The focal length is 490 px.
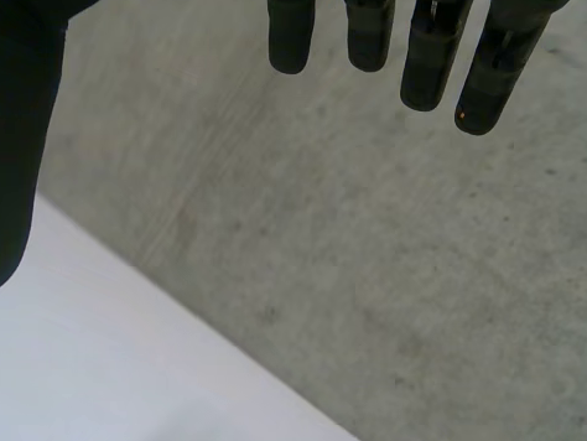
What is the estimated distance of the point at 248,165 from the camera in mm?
707

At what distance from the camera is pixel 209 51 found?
27.91 inches

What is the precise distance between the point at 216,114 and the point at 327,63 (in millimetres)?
173

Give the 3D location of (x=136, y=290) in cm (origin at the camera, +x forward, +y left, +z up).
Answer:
(70.0, 22.9, -10.2)

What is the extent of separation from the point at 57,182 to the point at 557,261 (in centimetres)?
73.9

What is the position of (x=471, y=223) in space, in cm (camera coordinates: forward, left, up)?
(64.8, -23.2, -0.5)

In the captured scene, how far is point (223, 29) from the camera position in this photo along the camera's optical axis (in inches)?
27.67

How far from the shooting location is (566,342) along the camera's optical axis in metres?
0.631

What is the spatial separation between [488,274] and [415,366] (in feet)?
0.522

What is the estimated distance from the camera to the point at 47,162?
774 millimetres

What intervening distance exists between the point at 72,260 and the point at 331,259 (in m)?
0.367

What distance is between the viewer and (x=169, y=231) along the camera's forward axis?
0.739 metres

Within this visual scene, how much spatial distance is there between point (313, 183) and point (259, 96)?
0.147 m

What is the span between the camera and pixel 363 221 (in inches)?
26.66

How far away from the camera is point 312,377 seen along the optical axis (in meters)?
0.705

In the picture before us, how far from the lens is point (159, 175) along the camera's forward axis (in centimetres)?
73.6

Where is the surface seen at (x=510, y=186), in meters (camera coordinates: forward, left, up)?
(0.634, -0.276, 0.043)

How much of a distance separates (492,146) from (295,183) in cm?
26.1
